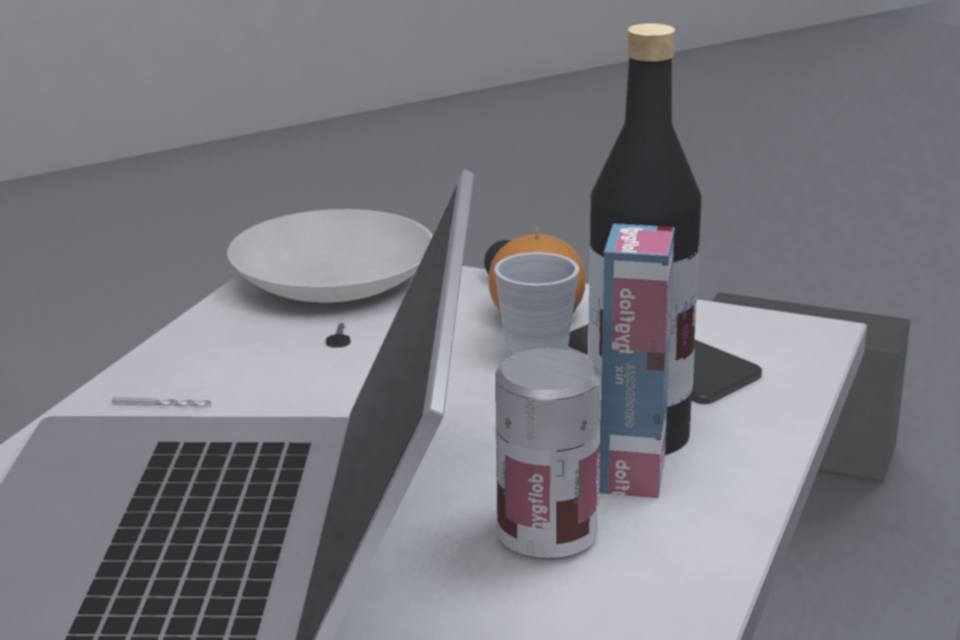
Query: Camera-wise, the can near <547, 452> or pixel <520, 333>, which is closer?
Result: can near <547, 452>
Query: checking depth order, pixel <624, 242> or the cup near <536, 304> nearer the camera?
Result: pixel <624, 242>
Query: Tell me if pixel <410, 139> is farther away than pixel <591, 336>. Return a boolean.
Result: True
